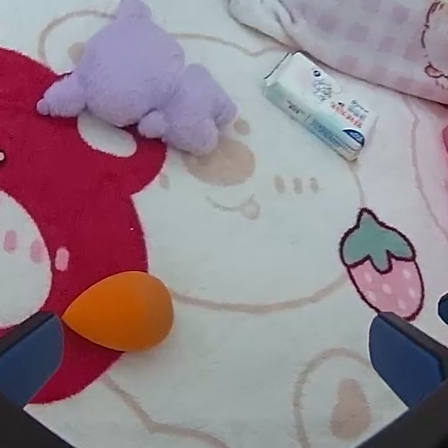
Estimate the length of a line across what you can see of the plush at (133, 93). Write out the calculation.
True size ≈ 10.0 cm
Opposite edges: (81, 49), (206, 154)
Size in the image = √((206 - 81)² + (154 - 49)²) = 163 px
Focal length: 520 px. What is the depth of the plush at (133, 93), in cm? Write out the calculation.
Distance from the camera = focal length × true size / size in the image = 520 × 10.0 / 163 = 31.9 cm
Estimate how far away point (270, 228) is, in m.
0.319
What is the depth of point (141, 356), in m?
0.255
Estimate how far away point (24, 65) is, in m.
0.306
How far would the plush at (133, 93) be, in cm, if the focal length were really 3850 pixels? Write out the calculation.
Distance from the camera = focal length × true size / size in the image = 3850 × 10.0 / 163 = 236.2 cm
